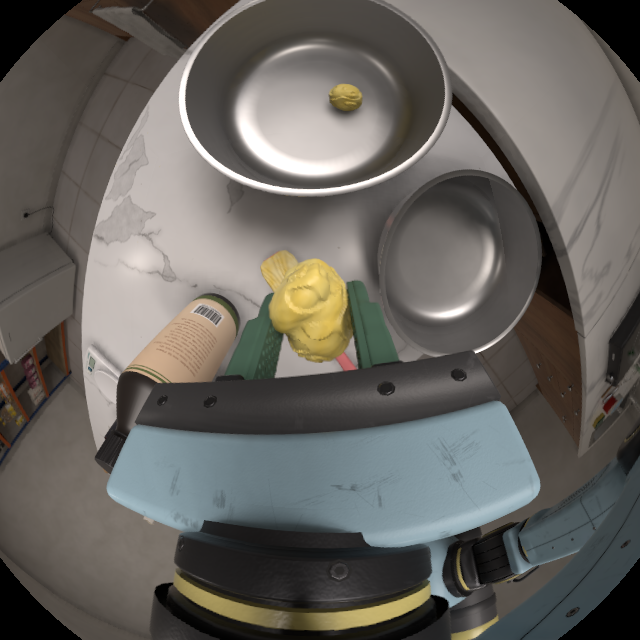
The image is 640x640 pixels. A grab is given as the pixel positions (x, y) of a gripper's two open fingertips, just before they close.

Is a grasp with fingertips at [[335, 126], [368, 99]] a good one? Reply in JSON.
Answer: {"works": false, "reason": "slips"}

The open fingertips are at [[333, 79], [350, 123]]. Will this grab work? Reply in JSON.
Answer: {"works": true}

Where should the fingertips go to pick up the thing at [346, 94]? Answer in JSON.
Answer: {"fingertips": [[319, 96], [370, 105]]}

